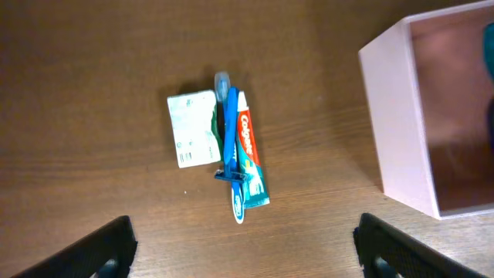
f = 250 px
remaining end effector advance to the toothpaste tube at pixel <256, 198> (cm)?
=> 18.1
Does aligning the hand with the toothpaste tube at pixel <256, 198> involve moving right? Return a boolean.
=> true
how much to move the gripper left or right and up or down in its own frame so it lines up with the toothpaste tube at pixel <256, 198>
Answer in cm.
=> right: 1.1 and down: 13.2
